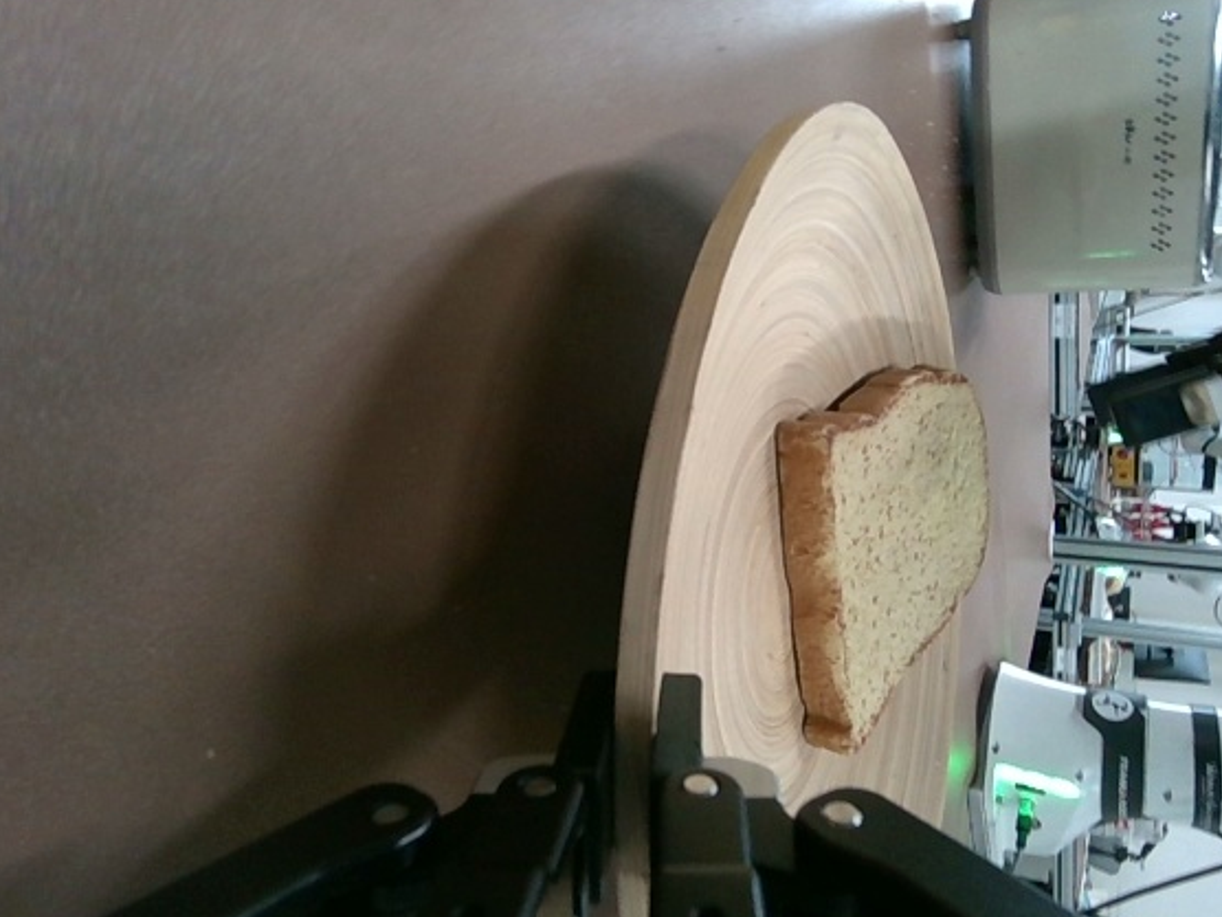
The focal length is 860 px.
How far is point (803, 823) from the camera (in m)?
0.111
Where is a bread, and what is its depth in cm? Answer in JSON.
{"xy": [884, 473], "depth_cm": 28.7}
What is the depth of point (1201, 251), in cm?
64.1
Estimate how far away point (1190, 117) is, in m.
0.605
